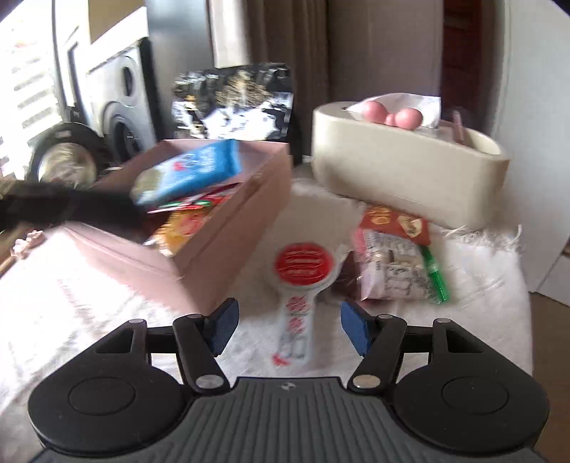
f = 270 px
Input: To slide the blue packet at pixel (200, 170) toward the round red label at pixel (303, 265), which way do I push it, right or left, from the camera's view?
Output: right
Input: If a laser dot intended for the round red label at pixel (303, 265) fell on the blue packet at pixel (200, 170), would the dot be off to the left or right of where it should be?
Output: left
